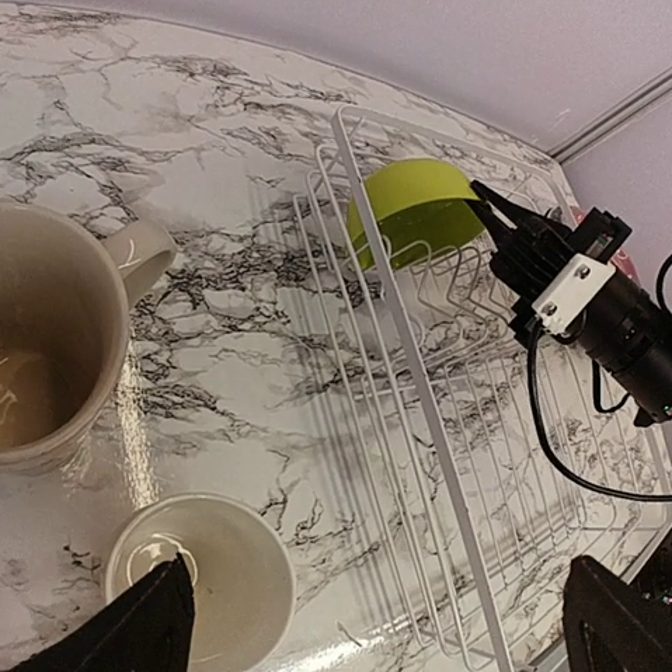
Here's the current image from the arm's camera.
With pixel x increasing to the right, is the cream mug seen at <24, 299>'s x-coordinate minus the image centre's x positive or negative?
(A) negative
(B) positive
A
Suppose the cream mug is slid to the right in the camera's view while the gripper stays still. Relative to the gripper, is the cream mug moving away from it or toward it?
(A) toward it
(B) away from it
A
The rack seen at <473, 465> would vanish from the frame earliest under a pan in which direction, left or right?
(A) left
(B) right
A
